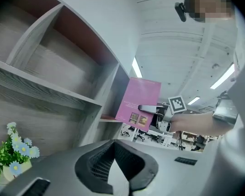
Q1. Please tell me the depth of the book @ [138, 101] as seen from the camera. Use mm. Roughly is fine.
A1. 322

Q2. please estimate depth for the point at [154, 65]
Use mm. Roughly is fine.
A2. 2149

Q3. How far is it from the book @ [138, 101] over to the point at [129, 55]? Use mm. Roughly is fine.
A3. 545

